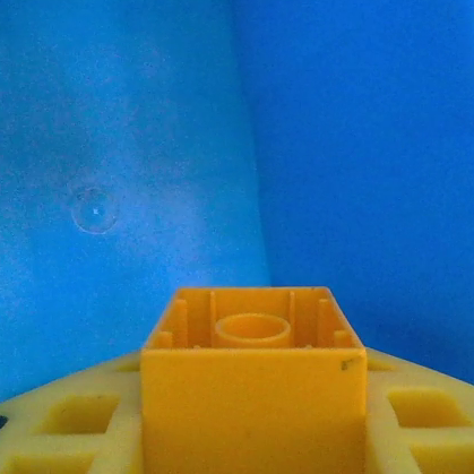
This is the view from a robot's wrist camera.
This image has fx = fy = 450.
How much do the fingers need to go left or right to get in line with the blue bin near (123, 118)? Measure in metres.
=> Left: 0.046 m
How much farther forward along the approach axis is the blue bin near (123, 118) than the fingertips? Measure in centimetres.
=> 8.9 cm
